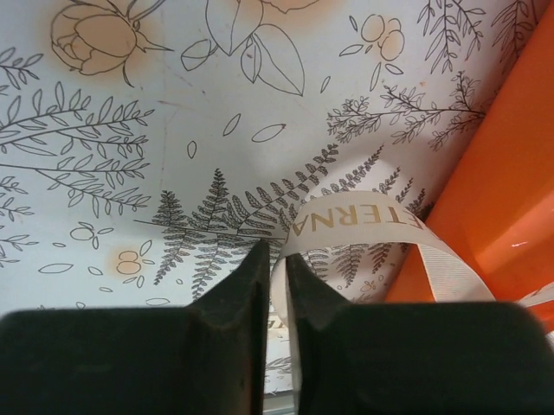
Prompt: At what distance from the camera does the printed ribbon at (363, 220) appear?
Response: around 12.9cm

Prompt: At what distance from the camera does point (481, 238) appear?
Response: around 13.7cm

Prompt: At what distance from the camera does point (266, 403) appear?
Response: around 28.3cm

Prompt: At what distance from the camera does point (312, 30) appear?
Response: around 10.0cm

Prompt: At what distance from the camera does point (419, 190) appear?
Response: around 16.6cm

Prompt: At what distance from the camera does point (420, 294) appear?
Response: around 17.6cm

Prompt: I'd like to know the distance between point (419, 190) and the printed ribbon at (363, 220).
Response: around 5.4cm

